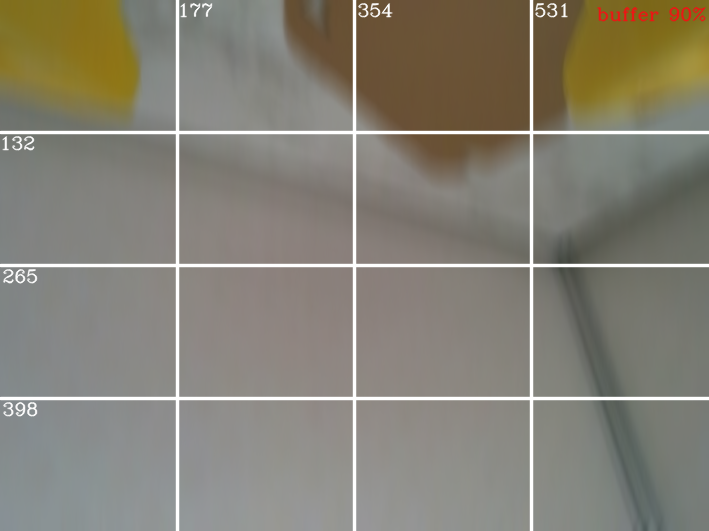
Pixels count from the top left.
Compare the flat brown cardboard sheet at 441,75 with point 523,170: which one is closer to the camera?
The flat brown cardboard sheet at 441,75.

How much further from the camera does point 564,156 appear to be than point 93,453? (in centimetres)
24.9 cm.

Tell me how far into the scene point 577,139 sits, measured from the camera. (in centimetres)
62.0 cm.

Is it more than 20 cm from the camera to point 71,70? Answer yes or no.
No.

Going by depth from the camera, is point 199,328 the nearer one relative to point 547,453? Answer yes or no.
Yes.

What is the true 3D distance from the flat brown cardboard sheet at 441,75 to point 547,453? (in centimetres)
55.9 cm.

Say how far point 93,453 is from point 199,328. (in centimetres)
15.7 cm.

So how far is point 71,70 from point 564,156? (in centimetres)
69.1 cm.

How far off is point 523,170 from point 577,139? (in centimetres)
8.6 cm.

